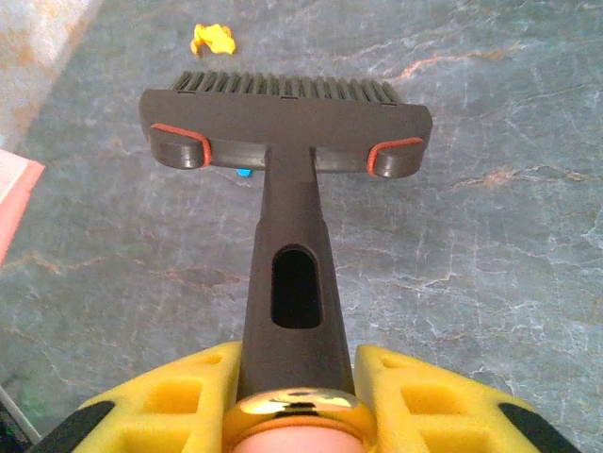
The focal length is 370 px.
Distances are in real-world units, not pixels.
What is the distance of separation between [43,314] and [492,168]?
43.5 centimetres

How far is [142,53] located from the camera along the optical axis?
433 millimetres

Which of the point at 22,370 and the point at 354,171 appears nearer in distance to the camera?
the point at 354,171

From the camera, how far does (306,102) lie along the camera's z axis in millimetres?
177

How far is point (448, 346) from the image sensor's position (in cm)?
23.2

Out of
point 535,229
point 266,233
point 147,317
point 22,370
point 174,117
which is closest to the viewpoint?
point 266,233

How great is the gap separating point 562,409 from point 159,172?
1.202 ft

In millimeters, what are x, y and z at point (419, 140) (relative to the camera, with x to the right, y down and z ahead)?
(51, -37, 165)

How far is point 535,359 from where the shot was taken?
21.3cm

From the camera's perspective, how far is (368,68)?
0.31 m

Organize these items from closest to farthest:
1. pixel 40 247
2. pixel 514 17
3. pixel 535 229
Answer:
pixel 535 229, pixel 514 17, pixel 40 247

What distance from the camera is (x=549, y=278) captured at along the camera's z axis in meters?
0.22

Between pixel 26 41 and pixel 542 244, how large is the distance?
2.111 feet

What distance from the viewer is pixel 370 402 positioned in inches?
2.75

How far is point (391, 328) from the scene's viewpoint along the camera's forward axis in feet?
0.81

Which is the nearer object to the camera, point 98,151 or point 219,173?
point 219,173

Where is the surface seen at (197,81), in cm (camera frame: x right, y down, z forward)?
(-5.7, -7.5, 19.3)

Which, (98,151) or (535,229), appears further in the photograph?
(98,151)

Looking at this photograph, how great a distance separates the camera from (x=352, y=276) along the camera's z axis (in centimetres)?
26.6

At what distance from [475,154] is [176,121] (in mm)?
202

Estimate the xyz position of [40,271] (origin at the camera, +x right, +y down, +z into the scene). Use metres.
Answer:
(-0.285, 0.052, 0.393)

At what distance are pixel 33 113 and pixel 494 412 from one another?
60.7 centimetres

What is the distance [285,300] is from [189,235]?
26.3 centimetres
